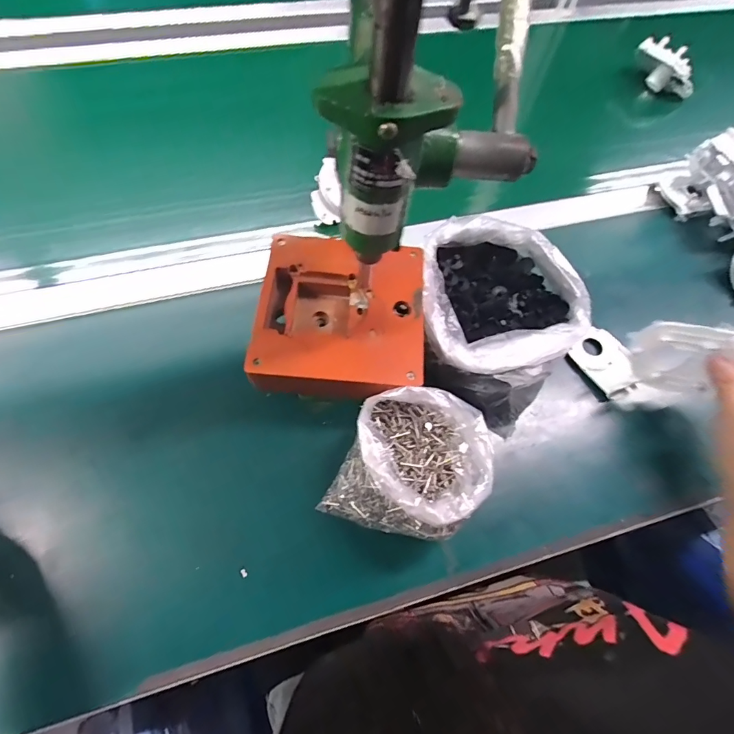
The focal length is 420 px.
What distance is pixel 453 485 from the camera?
0.334m

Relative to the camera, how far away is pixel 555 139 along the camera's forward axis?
36.00 inches

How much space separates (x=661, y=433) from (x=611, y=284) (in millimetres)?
300

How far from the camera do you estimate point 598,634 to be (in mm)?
242

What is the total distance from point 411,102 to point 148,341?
409 millimetres

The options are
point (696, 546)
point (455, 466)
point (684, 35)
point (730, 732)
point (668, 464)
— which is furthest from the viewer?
point (684, 35)

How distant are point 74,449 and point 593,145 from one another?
0.975 m

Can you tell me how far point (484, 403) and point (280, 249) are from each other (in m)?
0.247

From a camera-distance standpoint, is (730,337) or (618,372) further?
(618,372)

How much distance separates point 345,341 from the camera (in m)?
0.374

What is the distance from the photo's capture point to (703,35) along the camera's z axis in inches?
31.79

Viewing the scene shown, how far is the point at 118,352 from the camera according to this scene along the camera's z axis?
0.481 metres

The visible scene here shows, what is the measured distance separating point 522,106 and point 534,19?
225 mm

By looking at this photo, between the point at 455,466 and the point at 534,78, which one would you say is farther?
the point at 534,78

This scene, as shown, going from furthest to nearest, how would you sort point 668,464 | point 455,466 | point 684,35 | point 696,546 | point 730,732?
point 684,35 → point 696,546 → point 668,464 → point 455,466 → point 730,732

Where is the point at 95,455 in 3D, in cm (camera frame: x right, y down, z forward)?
(-27.1, 8.8, 42.0)

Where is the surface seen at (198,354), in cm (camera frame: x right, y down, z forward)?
(-19.4, -1.5, 48.6)

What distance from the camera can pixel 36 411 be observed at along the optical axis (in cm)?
43.4

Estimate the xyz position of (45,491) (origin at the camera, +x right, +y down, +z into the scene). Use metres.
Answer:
(-0.298, 0.116, 0.390)

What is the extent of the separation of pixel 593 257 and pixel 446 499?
52.3 cm

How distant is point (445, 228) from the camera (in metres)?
0.436

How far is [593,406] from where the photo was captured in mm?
435

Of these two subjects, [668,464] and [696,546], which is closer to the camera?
[668,464]
